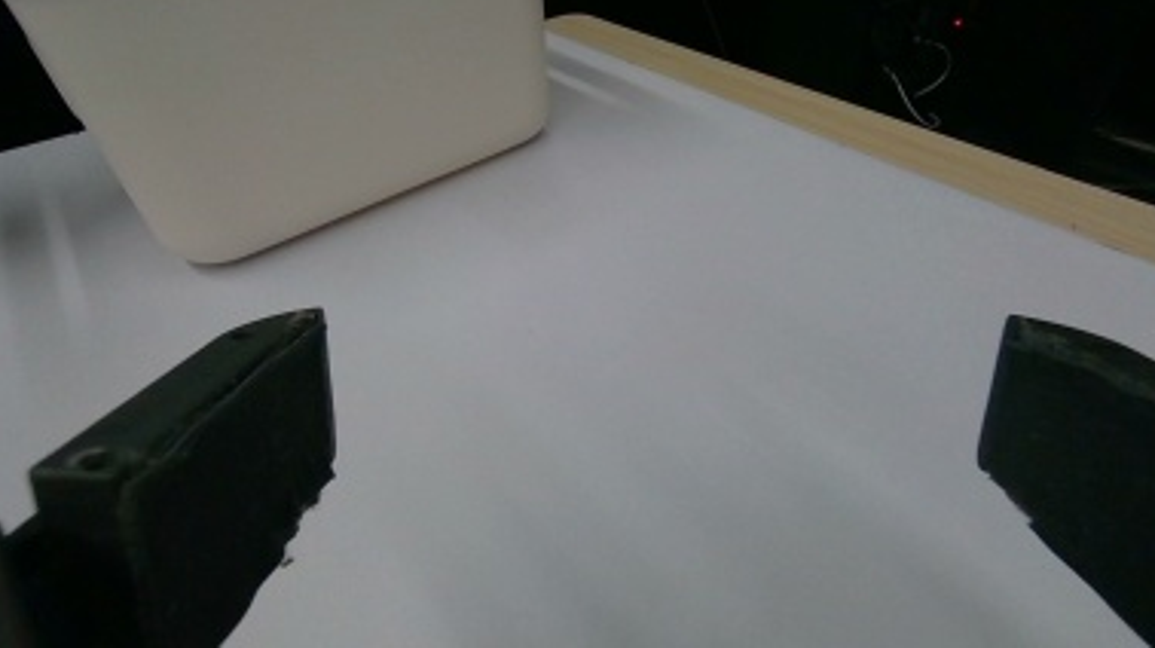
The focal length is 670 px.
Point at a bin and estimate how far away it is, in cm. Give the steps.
Position in the image: (276, 65)
Opposite edges: (56, 88), (545, 88)
Span in pixels = 545 - 56 = 489 px
Real span ≈ 24.5 cm
Distance = focal length × real span / span in pixels = 670 × 24.5 / 489 = 33.6 cm
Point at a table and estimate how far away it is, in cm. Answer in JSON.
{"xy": [676, 313], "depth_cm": 30.6}
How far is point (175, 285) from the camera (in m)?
0.346
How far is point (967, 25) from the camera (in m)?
1.433
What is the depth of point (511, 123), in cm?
41.5
